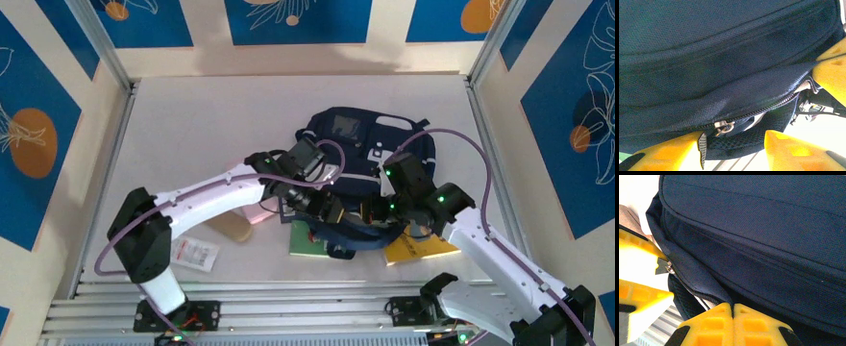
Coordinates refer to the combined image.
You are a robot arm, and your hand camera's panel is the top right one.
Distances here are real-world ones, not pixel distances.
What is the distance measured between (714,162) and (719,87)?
0.661 ft

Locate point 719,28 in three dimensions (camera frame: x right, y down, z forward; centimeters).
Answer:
(-0.7, -2.9, 7.3)

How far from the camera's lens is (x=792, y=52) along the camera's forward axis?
98 millimetres

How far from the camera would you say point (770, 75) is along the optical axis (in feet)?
0.286

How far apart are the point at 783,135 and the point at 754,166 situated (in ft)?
0.845

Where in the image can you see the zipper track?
(768,107)

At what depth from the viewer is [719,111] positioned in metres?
0.078

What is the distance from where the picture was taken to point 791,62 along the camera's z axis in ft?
0.324

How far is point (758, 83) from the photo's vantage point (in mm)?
85

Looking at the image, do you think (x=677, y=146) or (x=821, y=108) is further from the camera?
(x=821, y=108)

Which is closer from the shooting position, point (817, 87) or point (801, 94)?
point (817, 87)

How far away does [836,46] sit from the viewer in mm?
97

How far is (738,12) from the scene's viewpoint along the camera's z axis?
0.074 meters

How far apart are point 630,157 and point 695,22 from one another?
0.229ft

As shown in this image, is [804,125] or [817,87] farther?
[804,125]

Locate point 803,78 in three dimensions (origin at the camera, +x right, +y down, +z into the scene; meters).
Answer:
(0.047, -0.004, 0.091)

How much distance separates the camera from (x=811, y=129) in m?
0.402

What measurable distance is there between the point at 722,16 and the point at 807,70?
0.063m
